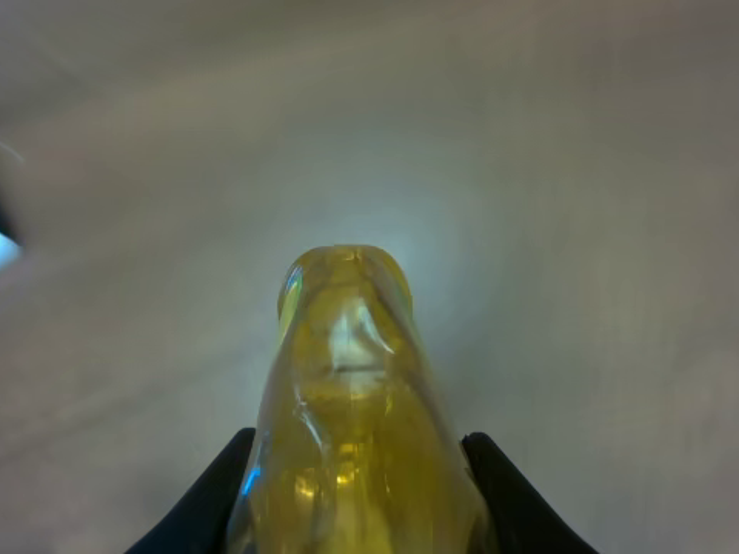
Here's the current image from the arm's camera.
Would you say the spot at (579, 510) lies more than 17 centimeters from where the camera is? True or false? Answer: true
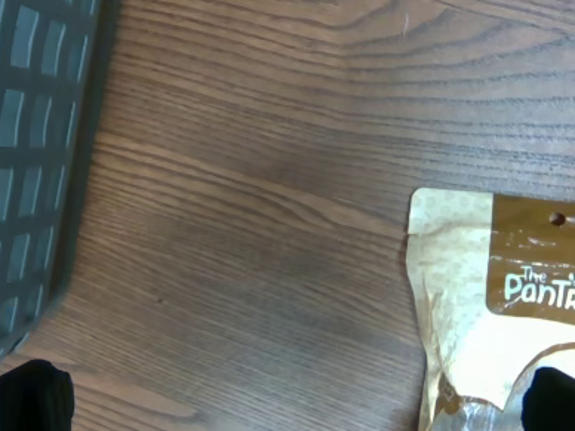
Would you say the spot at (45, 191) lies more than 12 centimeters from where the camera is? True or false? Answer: true
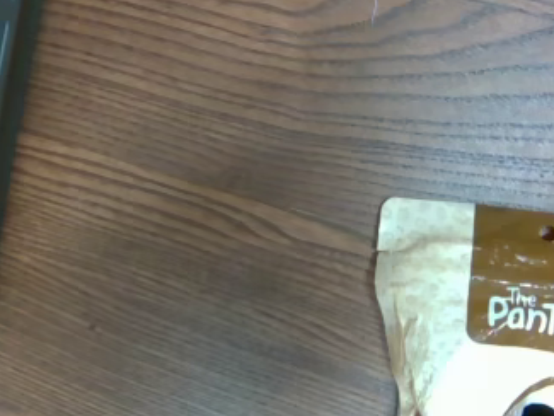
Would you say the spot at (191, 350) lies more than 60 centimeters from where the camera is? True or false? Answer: false
